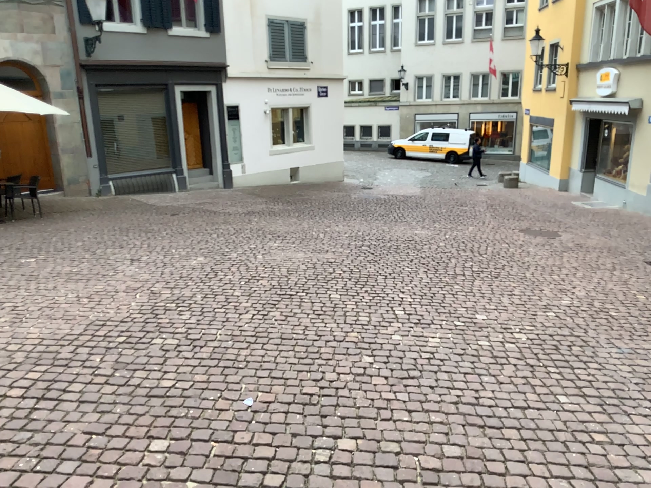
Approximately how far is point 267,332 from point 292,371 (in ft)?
2.47

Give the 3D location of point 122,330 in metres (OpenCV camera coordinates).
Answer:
(-1.54, 0.67, 4.20)

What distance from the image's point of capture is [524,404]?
3262 millimetres

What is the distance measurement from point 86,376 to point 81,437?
741mm

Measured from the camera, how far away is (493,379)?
3621mm

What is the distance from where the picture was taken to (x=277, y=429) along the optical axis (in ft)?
9.34

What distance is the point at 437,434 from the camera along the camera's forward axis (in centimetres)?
288

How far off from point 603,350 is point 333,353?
2194 mm

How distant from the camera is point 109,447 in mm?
2613

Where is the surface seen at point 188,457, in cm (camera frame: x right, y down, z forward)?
(-63, 102, 256)

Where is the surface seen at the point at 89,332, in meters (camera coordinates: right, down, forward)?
(-1.77, 0.68, 4.12)

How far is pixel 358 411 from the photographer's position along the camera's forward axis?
3086 millimetres

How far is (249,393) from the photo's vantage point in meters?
3.24

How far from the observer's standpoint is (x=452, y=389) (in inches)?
135

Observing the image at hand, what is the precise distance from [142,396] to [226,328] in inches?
50.4

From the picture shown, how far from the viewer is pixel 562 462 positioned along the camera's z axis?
2660 millimetres
